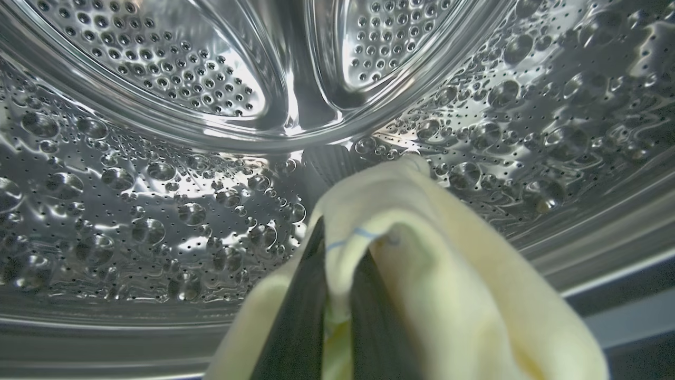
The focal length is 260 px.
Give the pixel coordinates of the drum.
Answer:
[157, 184]

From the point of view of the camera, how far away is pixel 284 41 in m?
0.268
